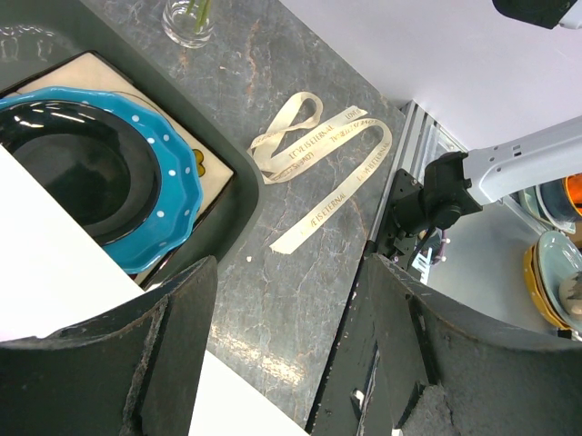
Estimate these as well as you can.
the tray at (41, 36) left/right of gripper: left
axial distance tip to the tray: 13 inches
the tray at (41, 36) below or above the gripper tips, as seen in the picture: above
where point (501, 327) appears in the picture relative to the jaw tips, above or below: below
